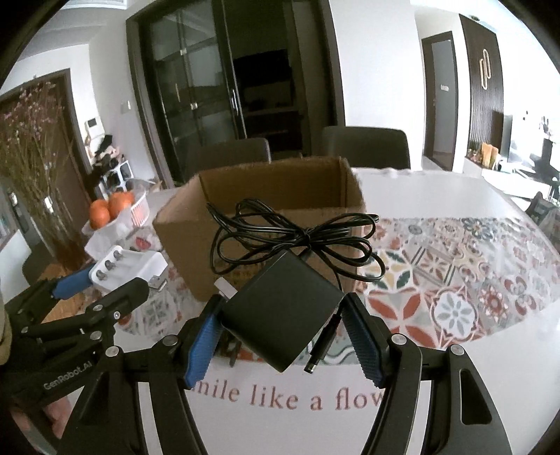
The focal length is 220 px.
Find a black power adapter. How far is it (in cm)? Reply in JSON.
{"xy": [282, 307], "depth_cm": 8.9}
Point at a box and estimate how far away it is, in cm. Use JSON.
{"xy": [310, 191], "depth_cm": 32.1}
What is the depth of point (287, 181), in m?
0.314
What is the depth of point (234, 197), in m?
0.340
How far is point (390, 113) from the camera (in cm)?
113.1
